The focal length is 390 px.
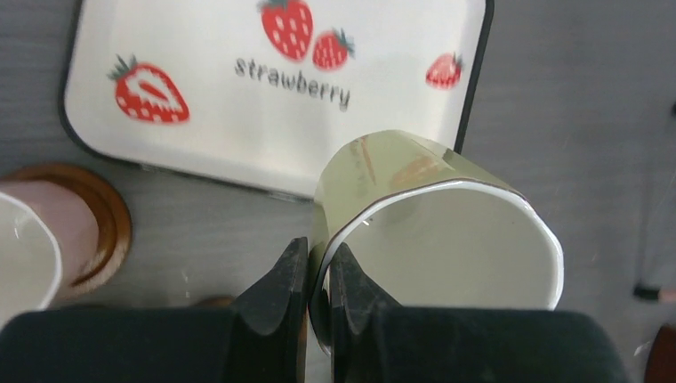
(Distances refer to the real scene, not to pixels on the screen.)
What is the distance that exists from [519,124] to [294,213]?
0.27 metres

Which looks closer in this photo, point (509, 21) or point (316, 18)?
point (316, 18)

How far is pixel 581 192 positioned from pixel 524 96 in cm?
14.5

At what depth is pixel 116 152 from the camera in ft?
0.99

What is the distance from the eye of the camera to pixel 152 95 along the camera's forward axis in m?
0.31

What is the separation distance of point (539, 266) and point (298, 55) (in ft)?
0.93

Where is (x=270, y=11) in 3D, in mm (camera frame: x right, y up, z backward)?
(-60, 159, -338)

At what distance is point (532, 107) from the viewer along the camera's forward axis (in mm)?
440

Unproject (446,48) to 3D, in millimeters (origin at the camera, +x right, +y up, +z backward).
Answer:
(109, 145, -394)

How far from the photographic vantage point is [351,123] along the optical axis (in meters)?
0.37

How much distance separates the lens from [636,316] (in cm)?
52.5

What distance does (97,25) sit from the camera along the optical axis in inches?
11.57

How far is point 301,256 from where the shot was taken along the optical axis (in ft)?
0.38

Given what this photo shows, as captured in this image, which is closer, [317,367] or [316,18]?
[316,18]

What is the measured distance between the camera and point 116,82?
30.3 cm

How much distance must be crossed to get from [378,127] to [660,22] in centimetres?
40.5

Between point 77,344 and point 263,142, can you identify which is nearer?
point 77,344
